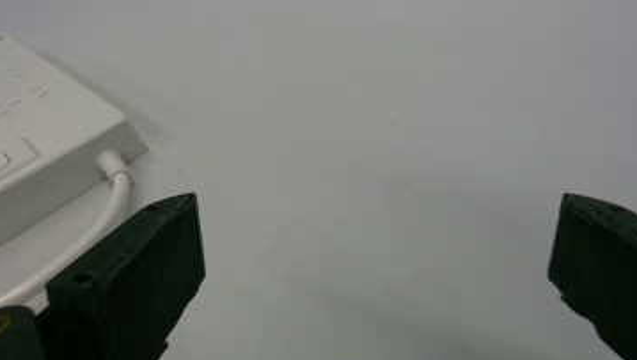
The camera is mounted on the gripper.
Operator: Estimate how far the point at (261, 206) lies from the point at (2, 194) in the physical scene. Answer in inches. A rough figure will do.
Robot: around 5 in
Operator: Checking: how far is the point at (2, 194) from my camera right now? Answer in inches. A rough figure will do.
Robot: around 7 in
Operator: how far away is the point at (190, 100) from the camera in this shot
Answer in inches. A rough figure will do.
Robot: around 10 in
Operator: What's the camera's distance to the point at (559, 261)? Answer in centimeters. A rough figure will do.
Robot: around 9 cm
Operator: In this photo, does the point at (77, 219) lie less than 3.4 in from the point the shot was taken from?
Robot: no
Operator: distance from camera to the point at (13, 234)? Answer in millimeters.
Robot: around 194 mm
